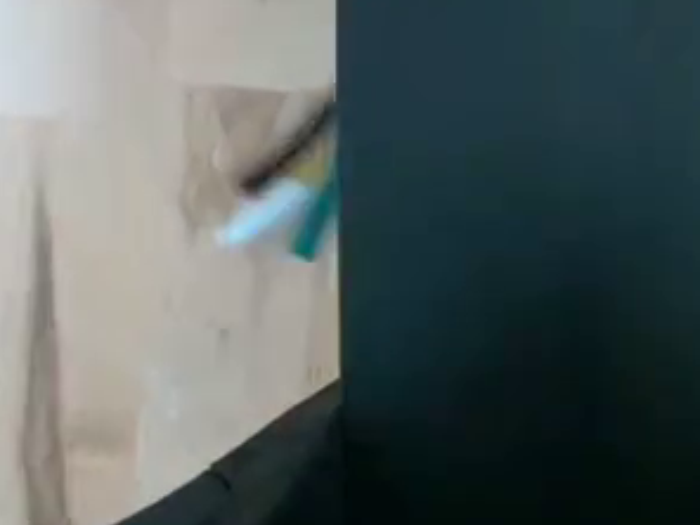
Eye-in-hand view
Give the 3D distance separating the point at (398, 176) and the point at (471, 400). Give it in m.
0.025 meters
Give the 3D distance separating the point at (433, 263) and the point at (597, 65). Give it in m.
0.028 meters
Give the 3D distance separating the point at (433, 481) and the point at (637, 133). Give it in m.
0.043 meters
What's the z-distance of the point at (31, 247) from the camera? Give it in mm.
I'd estimate 177 millimeters.
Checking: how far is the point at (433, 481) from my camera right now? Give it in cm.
It's about 8.0 centimeters away.
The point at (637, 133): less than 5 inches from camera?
yes
